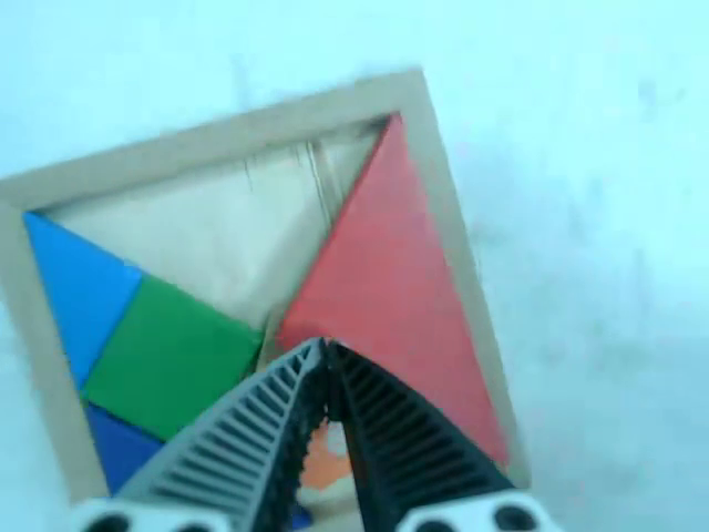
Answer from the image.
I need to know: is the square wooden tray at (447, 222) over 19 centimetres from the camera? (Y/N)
N

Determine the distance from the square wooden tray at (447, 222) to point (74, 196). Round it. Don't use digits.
Ten centimetres

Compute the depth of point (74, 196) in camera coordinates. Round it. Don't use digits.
Thirteen centimetres

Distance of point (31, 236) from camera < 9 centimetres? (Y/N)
N

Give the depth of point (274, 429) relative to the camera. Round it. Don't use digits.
Ten centimetres

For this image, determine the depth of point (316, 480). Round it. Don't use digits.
Fourteen centimetres

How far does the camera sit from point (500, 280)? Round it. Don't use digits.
Fourteen centimetres

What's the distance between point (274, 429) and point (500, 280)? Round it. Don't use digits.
Eight centimetres

